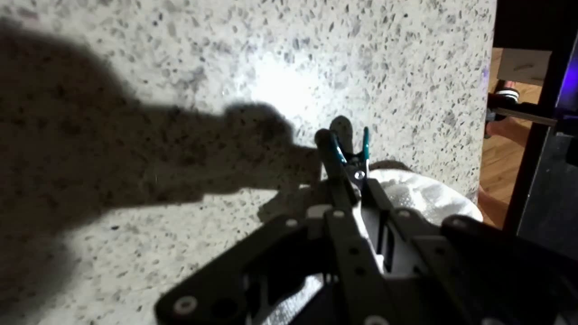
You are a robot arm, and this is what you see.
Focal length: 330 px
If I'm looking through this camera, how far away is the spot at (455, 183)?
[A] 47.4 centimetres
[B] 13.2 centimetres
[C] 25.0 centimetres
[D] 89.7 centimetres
C
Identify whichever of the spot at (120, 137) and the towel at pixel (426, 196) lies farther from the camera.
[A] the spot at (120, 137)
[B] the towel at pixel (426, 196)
B
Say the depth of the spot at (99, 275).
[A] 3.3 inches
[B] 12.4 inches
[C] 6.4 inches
C
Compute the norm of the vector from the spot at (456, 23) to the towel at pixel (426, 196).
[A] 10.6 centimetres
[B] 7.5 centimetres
A
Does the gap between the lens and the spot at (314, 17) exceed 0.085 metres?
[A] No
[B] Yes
B
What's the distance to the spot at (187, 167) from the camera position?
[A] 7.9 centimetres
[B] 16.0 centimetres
B
